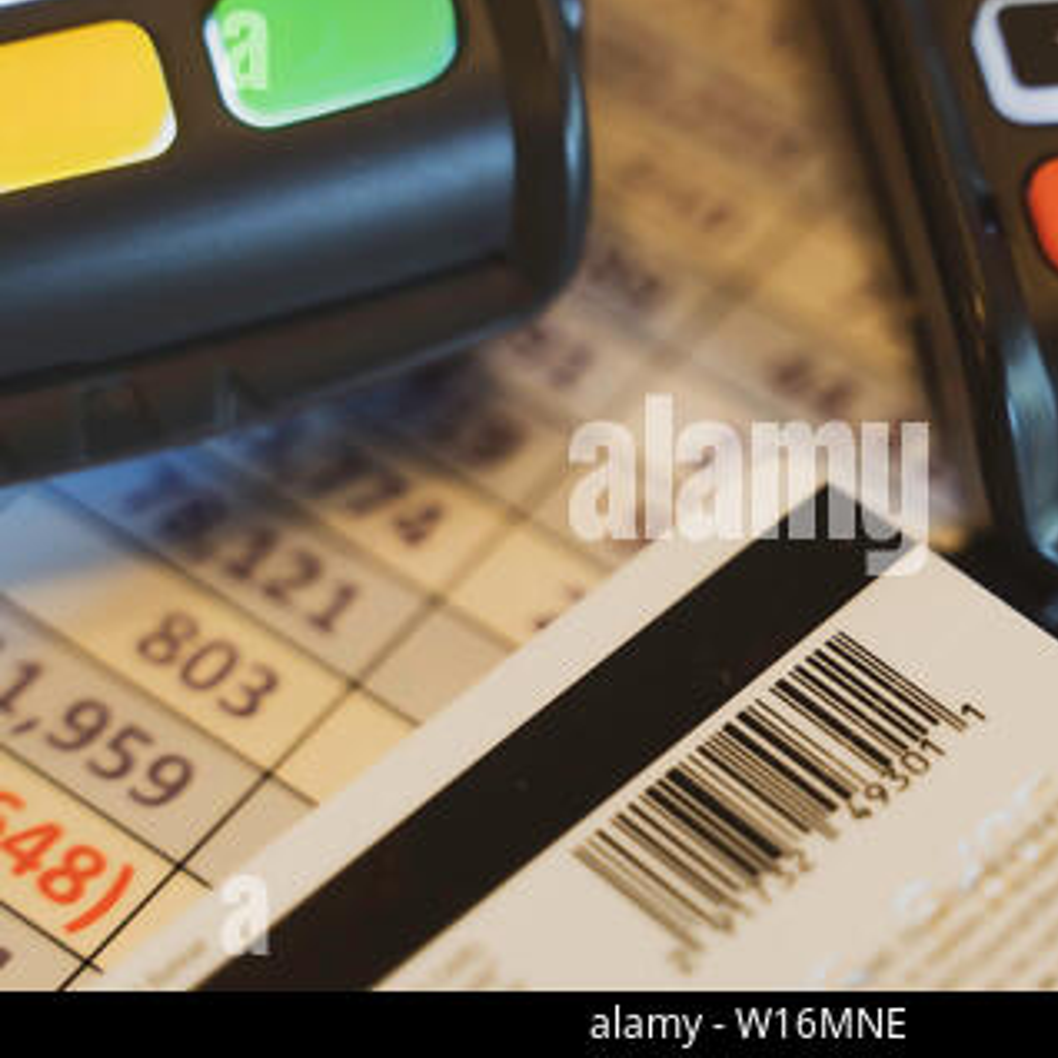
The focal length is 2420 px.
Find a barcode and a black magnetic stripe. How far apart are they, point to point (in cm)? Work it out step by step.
Barcode: pixel (770, 790), depth ≈ 17.7 cm
Black magnetic stripe: pixel (557, 770), depth ≈ 17.7 cm
Difference in the image plane ≈ 1.6 cm
Depth difference = 17.7 − 17.7 = 0.0 cm
Total distance = √(difference in the image plane² + depth difference²) = √(1.6² + 0.0²) = 1.6 cm
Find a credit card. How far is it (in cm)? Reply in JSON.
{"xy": [796, 813], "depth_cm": 17.6}
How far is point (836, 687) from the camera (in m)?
0.182
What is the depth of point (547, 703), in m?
0.180
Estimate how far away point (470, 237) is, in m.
0.191
